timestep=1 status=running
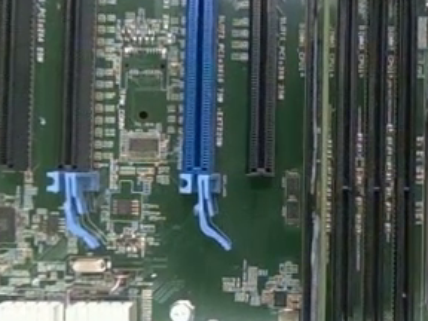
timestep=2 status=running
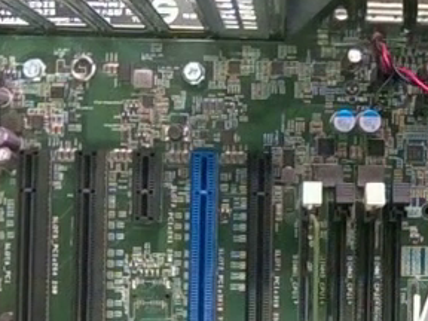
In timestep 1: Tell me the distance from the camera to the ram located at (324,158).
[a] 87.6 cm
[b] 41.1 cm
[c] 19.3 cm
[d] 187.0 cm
c
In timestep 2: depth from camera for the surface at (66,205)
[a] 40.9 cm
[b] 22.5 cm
b
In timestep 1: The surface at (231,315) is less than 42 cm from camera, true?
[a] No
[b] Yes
b
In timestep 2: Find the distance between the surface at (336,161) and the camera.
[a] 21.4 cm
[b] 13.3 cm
a
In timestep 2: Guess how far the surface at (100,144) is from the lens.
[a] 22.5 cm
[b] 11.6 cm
a
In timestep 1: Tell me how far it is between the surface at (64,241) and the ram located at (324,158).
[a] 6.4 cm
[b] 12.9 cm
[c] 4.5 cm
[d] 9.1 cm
d
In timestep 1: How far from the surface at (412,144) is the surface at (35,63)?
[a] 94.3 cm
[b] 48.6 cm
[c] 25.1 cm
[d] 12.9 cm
d
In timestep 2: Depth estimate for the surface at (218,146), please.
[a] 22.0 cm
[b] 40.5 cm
a
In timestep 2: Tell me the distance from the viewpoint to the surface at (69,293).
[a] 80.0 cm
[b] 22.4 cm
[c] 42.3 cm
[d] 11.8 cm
b
